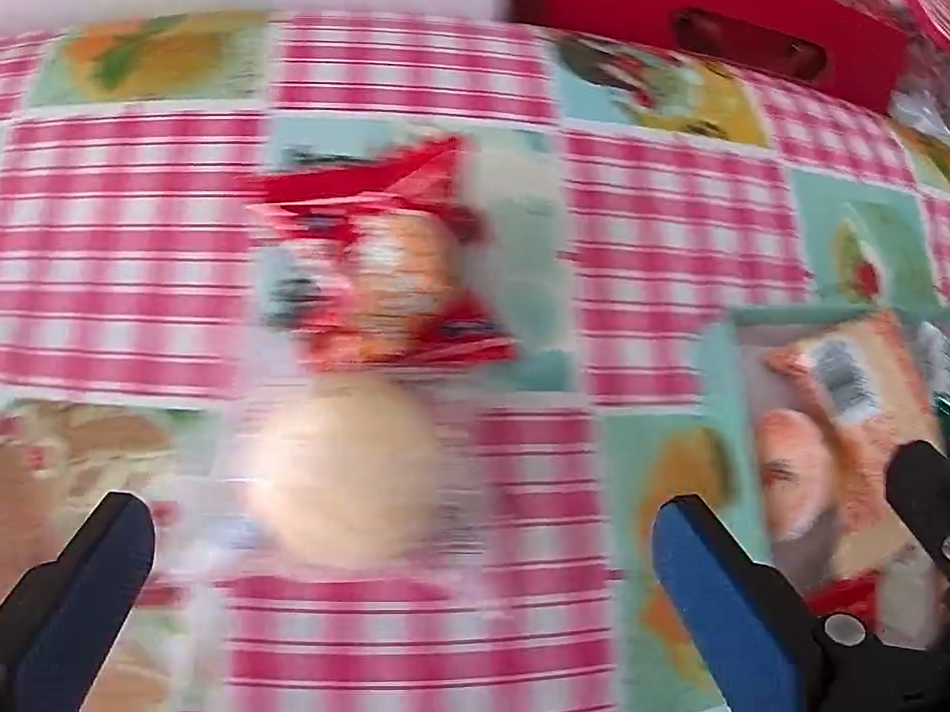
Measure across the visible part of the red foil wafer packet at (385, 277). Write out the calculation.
Actual span ≈ 6.8 cm
Edge pixels: (357, 162), (407, 366)
Apparent span = √((407 − 357)² + (366 − 162)²) = 210 px
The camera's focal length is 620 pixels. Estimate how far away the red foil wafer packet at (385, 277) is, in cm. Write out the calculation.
Depth = focal length × actual span ÷ apparent span = 620 × 6.8 ÷ 210 = 20.1 cm
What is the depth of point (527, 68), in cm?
27.0
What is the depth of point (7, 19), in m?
0.28
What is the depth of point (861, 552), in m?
0.16
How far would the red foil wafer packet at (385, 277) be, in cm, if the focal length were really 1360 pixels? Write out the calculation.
Depth = focal length × actual span ÷ apparent span = 1360 × 6.8 ÷ 210 = 44.0 cm
